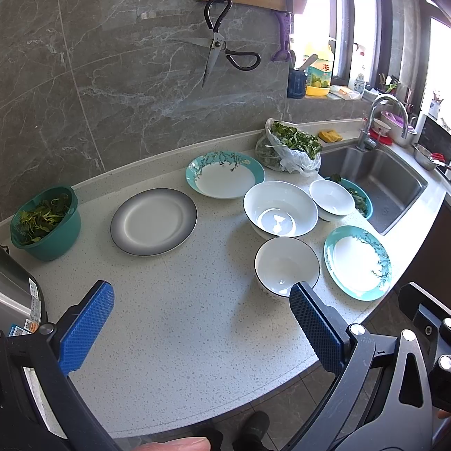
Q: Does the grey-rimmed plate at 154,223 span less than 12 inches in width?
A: Yep
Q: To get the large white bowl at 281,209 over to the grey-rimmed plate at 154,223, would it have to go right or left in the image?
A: Left
